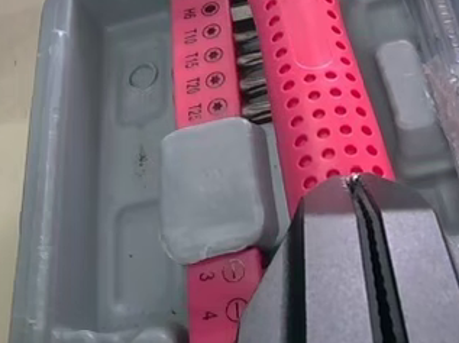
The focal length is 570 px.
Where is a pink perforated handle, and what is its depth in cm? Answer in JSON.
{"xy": [309, 57], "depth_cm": 12.4}
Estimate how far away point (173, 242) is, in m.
0.119
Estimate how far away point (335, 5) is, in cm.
13.6
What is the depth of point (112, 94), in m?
0.156
